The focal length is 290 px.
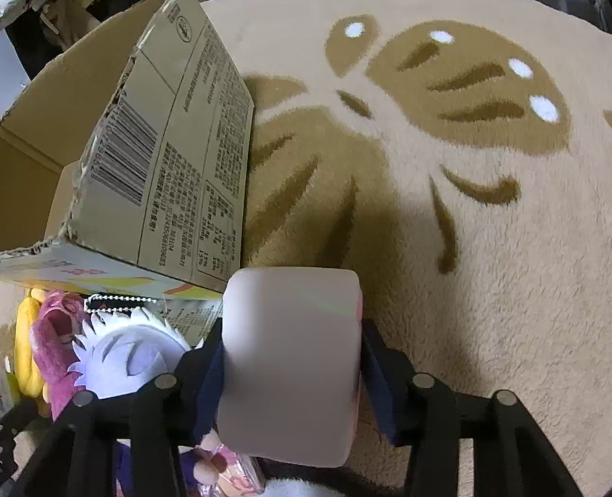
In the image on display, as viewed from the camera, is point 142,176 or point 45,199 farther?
point 45,199

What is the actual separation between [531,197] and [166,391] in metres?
0.19

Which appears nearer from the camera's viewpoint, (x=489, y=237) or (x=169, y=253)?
(x=169, y=253)

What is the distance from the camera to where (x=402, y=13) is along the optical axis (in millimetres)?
201

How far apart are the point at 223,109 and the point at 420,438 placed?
0.541ft

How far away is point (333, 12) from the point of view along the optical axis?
0.22 m

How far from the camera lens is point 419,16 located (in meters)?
0.20

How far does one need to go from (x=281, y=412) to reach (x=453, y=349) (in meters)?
0.09

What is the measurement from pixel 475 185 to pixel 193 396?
16.3 cm

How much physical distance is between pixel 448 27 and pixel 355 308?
0.852 ft

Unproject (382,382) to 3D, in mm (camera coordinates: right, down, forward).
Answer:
(23, 40, 79)

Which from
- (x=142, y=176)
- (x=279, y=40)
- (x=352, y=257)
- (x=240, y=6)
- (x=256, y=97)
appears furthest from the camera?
(x=240, y=6)

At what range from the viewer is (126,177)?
0.07 m

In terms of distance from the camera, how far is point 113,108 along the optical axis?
0.213 ft

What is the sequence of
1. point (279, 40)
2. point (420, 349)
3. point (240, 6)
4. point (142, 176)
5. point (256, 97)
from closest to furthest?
point (142, 176), point (420, 349), point (256, 97), point (279, 40), point (240, 6)

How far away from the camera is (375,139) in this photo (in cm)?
16.3

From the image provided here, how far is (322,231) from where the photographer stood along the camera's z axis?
0.510ft

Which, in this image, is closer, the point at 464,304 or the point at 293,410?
the point at 293,410

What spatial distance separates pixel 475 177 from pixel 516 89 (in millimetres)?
98

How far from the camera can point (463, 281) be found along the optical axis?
130 mm

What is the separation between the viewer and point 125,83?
6.8cm

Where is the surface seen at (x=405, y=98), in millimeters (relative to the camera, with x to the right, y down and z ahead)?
(66, -99, 167)

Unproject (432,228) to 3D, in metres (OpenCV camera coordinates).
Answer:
(0.066, -0.011, 0.142)
